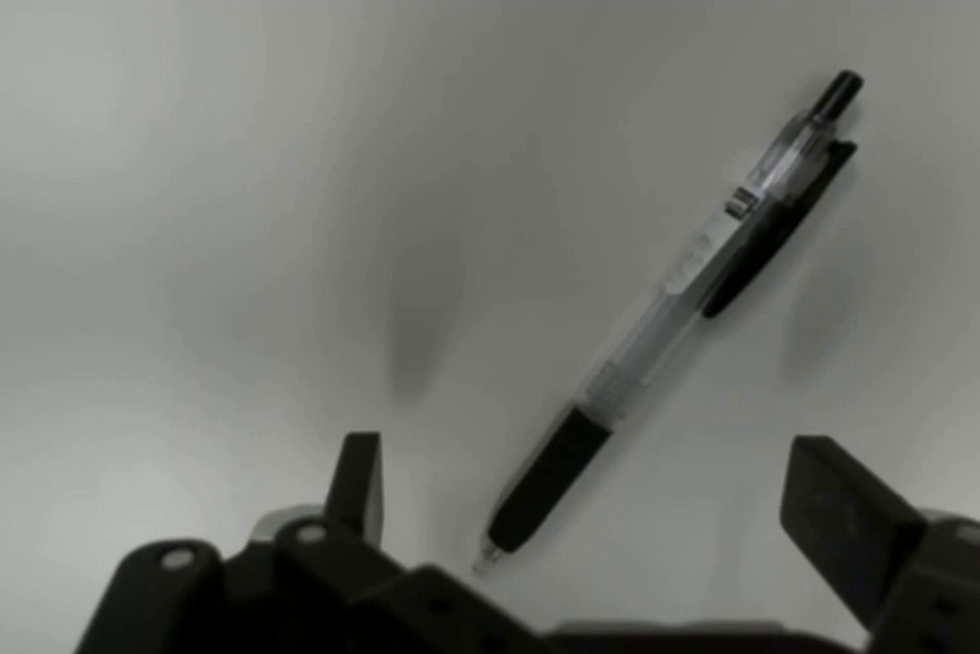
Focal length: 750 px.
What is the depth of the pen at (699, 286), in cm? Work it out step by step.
Real size ≈ 12.7 cm
Edge pixels: (478, 555), (836, 122)
Size in the image = sqrt((836 - 478)^2 + (555 - 122)^2) = 562 px
Distance from the camera = focal length * real size / size in the image = 750 * 12.7 / 562 = 16.9 cm
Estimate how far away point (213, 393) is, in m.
0.169
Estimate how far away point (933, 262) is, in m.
0.172
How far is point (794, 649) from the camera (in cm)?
9.3
